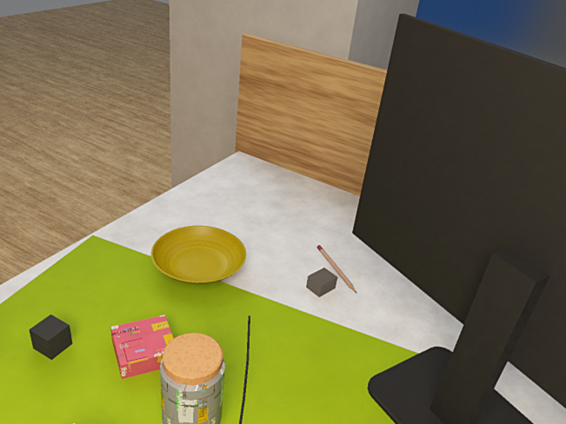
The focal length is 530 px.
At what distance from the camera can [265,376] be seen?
2.481ft

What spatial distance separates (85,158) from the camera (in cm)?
279.0

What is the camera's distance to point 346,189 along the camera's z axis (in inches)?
49.15

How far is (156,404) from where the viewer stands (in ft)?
2.29

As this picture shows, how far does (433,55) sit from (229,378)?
1.663 feet

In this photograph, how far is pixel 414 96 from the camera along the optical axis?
665mm

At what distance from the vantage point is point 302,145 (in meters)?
1.26

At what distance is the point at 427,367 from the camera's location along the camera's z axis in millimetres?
793

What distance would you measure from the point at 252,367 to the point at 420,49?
19.27 inches

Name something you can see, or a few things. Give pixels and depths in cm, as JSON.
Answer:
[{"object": "bowl", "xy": [198, 255], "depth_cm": 97.4}, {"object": "monitor", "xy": [519, 197], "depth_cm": 57.3}, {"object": "box", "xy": [140, 345], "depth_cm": 74.1}, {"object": "pen", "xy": [336, 268], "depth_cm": 98.1}]

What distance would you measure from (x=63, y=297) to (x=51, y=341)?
0.437ft

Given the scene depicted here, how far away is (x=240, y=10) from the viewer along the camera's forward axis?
66.48 inches

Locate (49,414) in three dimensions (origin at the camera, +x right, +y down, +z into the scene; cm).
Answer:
(-30.2, 26.1, 66.6)

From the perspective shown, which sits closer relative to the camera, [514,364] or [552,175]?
[552,175]

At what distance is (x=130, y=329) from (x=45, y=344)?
0.382 feet

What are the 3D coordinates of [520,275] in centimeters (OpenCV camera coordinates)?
(25.1, 6.8, 56.2)
